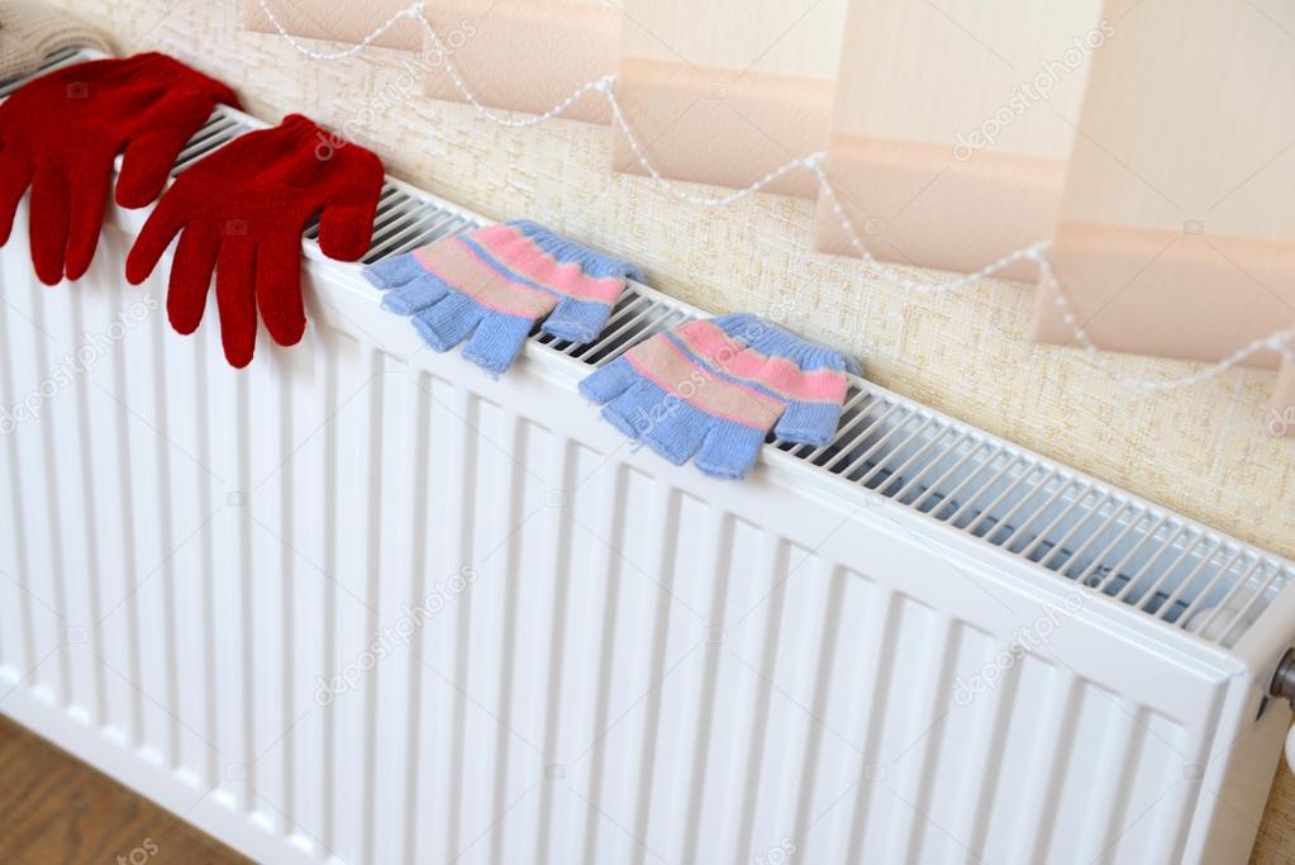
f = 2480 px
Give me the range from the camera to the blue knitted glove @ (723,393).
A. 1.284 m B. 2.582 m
A. 1.284 m
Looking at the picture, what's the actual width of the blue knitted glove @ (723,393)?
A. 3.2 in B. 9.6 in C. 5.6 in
A. 3.2 in
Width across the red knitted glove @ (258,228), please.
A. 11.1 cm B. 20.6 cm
A. 11.1 cm
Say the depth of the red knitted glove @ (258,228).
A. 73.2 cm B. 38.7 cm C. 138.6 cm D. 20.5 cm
C. 138.6 cm
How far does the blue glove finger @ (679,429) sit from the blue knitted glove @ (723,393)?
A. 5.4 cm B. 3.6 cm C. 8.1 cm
B. 3.6 cm
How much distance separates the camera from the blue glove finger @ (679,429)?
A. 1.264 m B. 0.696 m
A. 1.264 m
